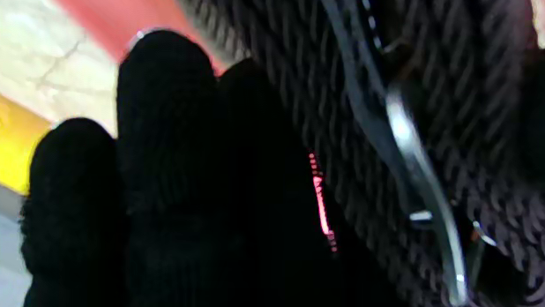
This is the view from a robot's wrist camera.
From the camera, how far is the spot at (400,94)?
3 inches
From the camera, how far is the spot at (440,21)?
3 inches
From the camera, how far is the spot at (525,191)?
3 inches
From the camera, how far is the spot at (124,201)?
3 inches
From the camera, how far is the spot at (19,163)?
14 inches
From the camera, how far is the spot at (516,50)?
3 inches
